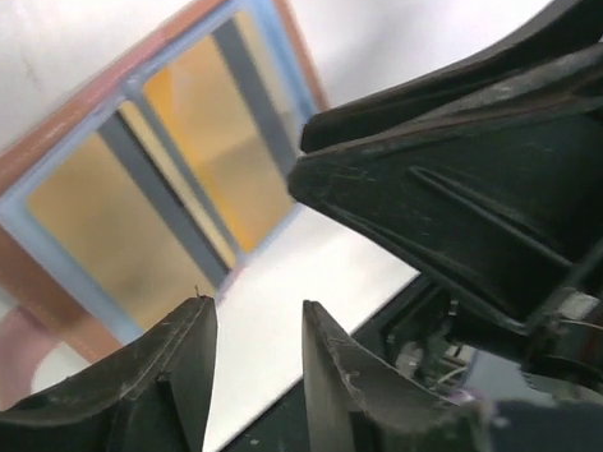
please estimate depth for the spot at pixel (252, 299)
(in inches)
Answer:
9.6in
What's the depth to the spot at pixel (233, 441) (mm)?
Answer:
253mm
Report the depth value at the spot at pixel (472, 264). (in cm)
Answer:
15.3cm
